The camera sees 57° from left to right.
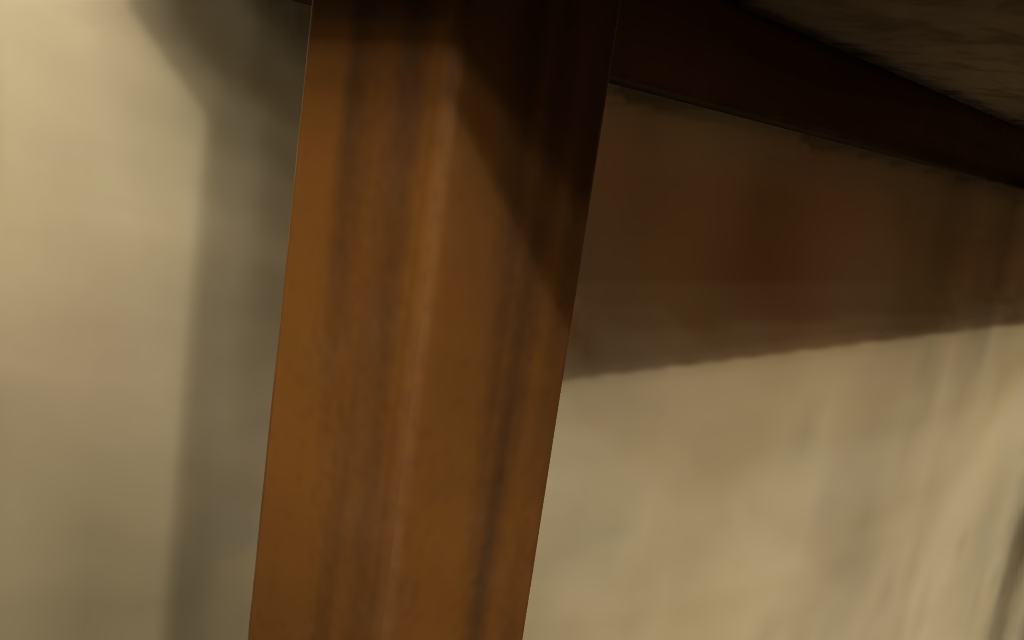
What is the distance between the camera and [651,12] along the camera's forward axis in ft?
1.087

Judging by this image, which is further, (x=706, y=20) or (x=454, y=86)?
(x=706, y=20)

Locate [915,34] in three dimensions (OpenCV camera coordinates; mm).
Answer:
(167, -118, 389)

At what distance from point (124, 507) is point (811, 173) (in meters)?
0.445

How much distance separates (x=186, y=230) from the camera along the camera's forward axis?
0.286 m

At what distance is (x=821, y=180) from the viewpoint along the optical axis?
1.940ft

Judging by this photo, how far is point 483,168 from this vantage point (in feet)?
0.679

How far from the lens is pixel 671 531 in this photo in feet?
1.801

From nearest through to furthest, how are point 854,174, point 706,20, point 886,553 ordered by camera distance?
point 706,20 → point 854,174 → point 886,553

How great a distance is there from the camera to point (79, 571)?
285mm

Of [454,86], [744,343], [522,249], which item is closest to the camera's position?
[454,86]

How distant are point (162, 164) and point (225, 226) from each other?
2.8 cm

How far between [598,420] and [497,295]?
0.260 m

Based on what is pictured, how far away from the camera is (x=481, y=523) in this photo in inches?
9.18

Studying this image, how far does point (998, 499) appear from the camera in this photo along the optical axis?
111.6 centimetres

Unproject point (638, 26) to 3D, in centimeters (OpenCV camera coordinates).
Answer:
(4.4, -10.2, 32.8)

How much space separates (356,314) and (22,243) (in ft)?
0.338

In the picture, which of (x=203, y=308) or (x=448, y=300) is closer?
(x=448, y=300)

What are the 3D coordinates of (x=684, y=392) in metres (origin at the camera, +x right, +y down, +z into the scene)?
(0.096, 0.041, 0.525)

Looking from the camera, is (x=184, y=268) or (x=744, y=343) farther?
(x=744, y=343)

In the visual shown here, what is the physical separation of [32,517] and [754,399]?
432mm

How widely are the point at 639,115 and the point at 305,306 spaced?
0.828ft

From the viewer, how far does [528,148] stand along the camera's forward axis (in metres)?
0.216
